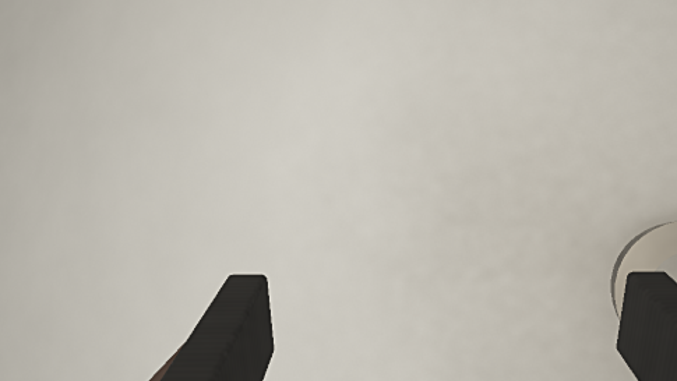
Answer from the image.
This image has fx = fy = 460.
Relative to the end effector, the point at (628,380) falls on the right.
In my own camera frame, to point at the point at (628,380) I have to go down.
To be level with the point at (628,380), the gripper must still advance 5.3cm.
